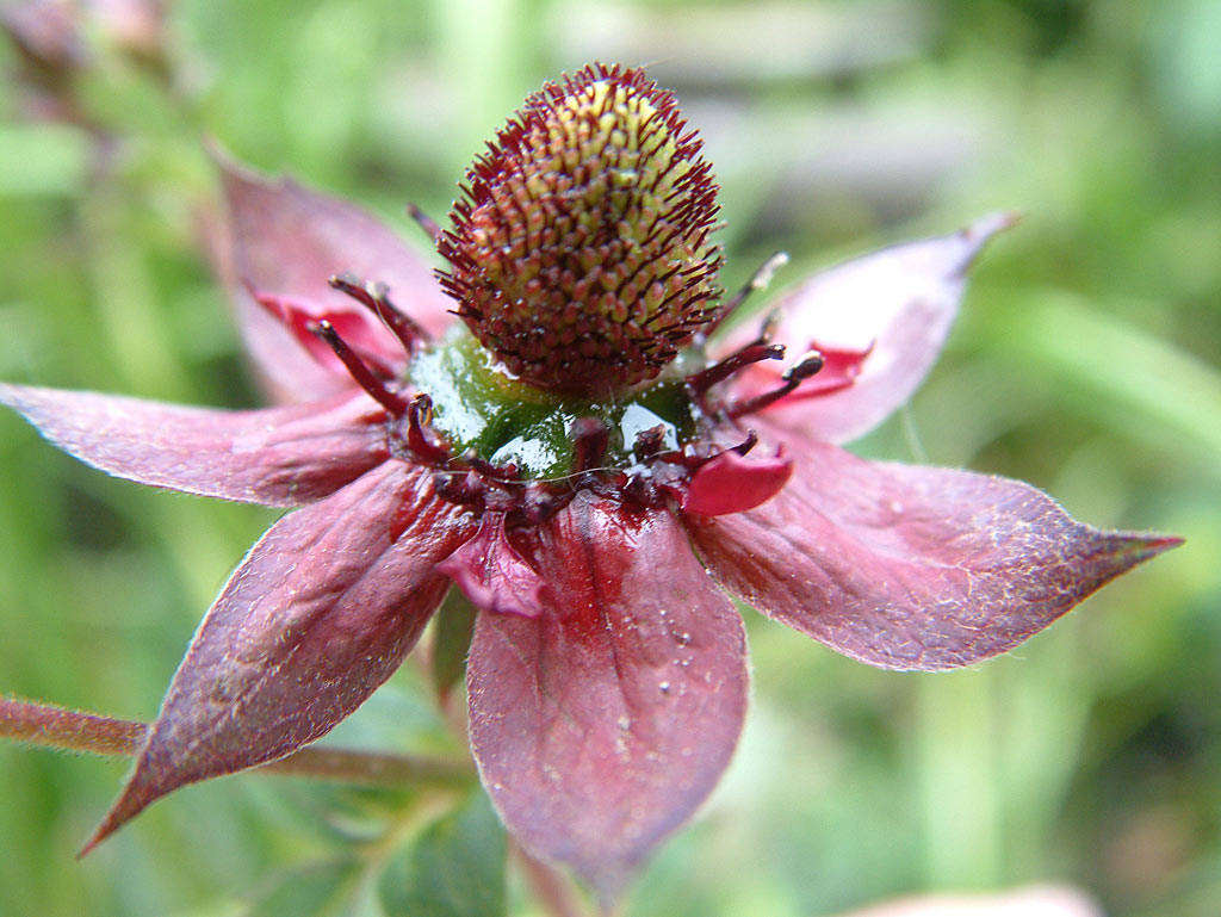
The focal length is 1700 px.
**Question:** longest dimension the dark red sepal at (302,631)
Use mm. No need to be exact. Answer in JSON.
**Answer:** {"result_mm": 12}

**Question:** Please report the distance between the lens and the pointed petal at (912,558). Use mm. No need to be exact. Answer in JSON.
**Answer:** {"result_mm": 44}

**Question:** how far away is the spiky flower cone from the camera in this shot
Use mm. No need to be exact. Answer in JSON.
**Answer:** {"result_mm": 43}

